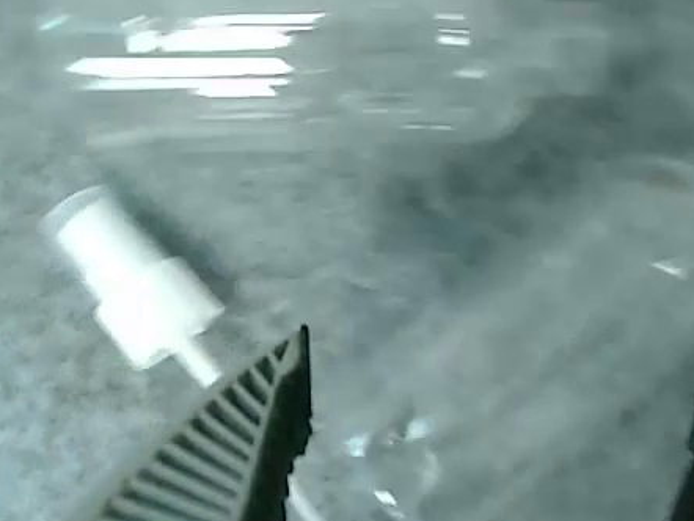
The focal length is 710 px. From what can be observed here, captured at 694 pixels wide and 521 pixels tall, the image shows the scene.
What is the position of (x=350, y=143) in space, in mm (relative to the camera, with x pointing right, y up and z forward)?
(1, 29, 175)

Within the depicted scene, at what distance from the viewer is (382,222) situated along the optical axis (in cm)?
17.5

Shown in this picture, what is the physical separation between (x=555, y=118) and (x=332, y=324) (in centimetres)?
7.3

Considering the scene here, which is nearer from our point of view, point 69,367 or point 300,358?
point 300,358

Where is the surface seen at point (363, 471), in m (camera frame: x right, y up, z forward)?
(0.004, -0.052, 0.174)

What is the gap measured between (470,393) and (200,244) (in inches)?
3.02

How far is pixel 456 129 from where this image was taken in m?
0.170

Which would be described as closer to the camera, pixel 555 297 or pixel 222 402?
pixel 222 402

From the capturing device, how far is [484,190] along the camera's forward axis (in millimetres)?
170

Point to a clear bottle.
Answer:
[592,292]

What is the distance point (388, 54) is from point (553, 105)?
4.1cm

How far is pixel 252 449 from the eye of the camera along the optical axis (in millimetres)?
101

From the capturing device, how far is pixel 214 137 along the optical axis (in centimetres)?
18.0

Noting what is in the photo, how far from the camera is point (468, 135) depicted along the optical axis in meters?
0.170

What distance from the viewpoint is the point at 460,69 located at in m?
0.167

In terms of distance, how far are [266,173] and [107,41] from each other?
0.053 m

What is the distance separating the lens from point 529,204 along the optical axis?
0.166m
